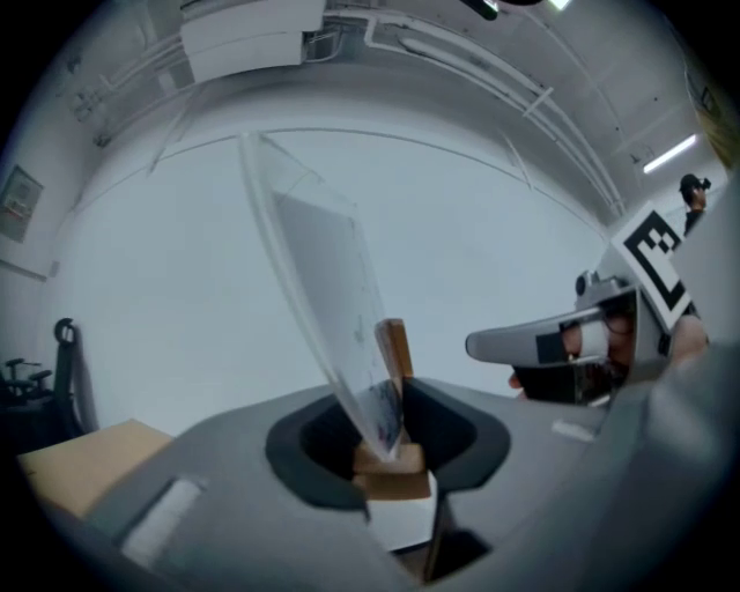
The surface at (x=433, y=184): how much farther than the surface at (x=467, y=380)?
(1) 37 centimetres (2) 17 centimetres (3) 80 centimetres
(2)
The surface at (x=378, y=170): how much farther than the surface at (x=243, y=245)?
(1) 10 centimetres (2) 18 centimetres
(2)
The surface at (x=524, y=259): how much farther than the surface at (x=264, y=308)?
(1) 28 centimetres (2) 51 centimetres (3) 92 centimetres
(1)
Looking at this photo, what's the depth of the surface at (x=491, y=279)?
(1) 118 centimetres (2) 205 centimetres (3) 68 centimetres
(3)
